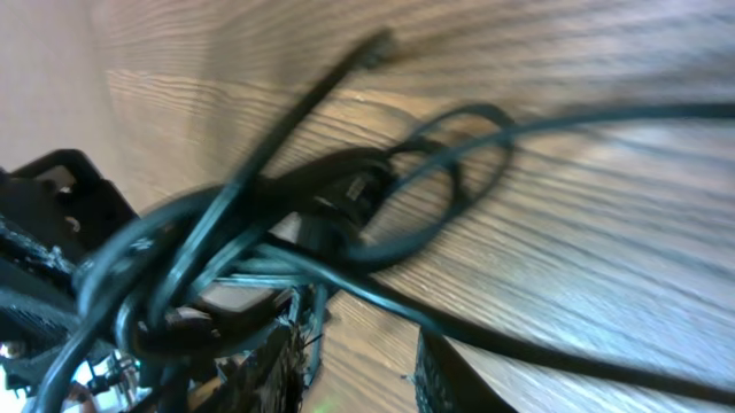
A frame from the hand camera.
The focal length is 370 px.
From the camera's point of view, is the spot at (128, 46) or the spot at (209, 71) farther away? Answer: the spot at (128, 46)
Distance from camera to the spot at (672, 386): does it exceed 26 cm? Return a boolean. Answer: false
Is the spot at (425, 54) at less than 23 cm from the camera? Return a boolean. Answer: true
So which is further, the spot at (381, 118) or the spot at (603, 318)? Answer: the spot at (381, 118)
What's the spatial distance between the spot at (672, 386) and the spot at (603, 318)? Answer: 2.7 cm
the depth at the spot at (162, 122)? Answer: 46.9 cm
